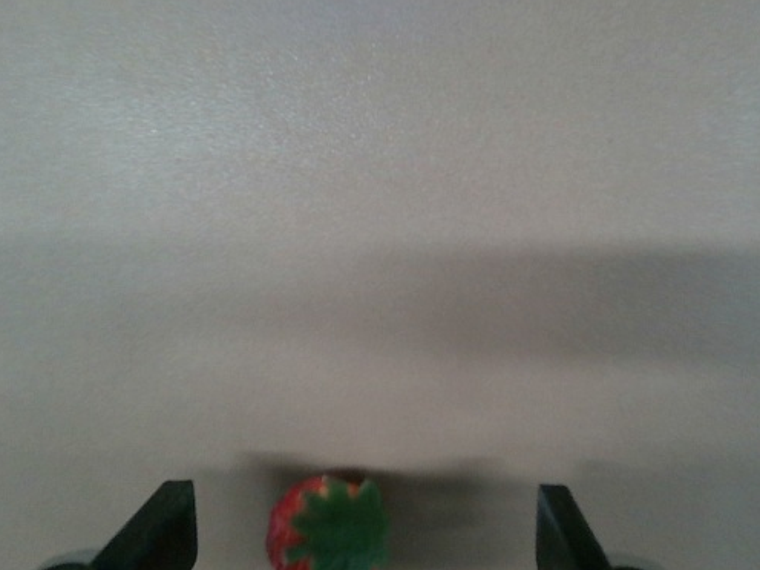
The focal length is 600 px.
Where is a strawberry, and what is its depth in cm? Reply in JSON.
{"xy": [327, 526], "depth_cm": 15.5}
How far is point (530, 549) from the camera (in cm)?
17.0
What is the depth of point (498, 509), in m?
0.169
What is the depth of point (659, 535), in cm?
16.7
